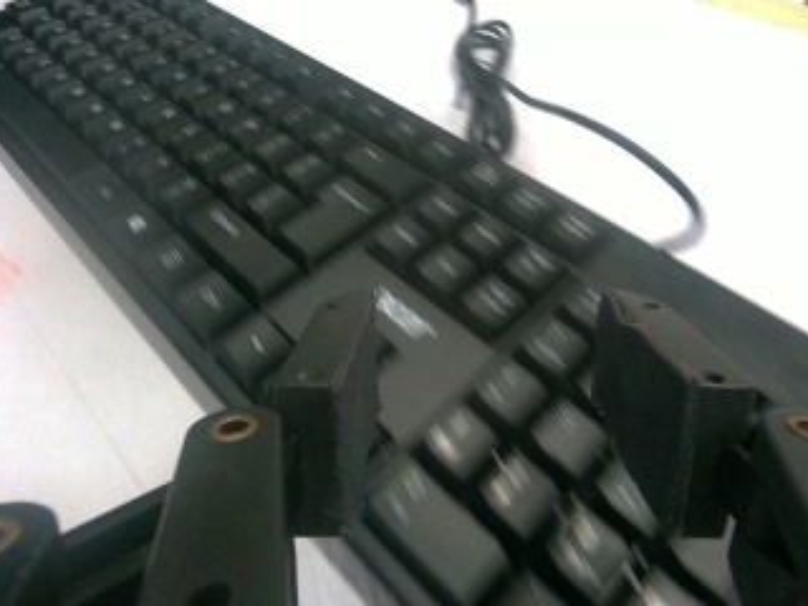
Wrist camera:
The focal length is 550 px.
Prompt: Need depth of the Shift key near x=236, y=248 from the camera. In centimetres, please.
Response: 17.5 cm.

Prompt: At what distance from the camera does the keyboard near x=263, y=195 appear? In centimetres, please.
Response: 19.0 cm.

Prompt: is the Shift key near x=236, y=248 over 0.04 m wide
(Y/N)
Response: N.

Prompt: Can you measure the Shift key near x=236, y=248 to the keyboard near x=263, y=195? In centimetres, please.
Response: 2.5 cm.

